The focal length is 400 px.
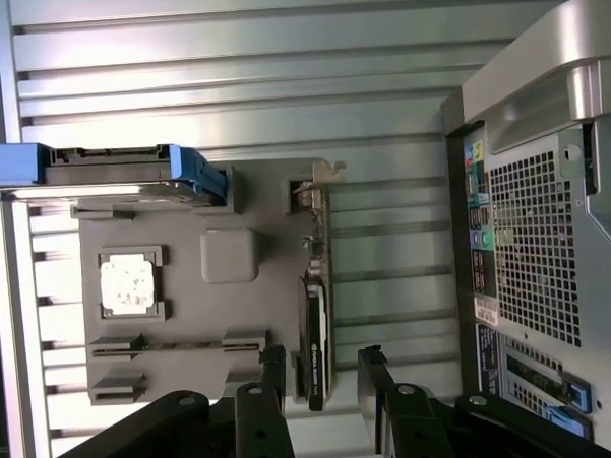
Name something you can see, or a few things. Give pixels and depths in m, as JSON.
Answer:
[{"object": "gpu", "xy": [315, 295], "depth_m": 0.271}, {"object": "hard drive", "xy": [108, 172], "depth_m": 0.195}, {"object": "CPU", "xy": [127, 283], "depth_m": 0.327}, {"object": "RAM stick", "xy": [169, 346], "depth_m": 0.331}, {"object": "computer case", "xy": [545, 212], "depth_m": 0.237}]

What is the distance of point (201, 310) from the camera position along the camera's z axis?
0.34 m

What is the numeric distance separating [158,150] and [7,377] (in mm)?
302

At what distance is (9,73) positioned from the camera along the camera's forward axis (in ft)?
1.15

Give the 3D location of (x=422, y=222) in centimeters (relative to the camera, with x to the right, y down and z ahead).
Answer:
(10.3, -0.5, 35.6)

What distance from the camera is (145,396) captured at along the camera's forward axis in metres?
0.34

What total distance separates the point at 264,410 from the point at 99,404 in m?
0.29

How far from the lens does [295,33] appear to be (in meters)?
0.35

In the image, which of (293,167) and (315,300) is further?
(293,167)

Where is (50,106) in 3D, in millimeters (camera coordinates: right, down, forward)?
(-227, -110, 352)

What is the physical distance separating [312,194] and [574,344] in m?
0.18

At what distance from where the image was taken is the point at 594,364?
0.20 m

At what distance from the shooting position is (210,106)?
35.3cm

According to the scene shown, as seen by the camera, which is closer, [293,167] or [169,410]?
[169,410]

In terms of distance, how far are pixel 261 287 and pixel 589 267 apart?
0.23 m

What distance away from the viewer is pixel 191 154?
0.20 m

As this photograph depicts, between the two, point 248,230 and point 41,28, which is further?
point 41,28

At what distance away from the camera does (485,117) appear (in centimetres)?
28.9
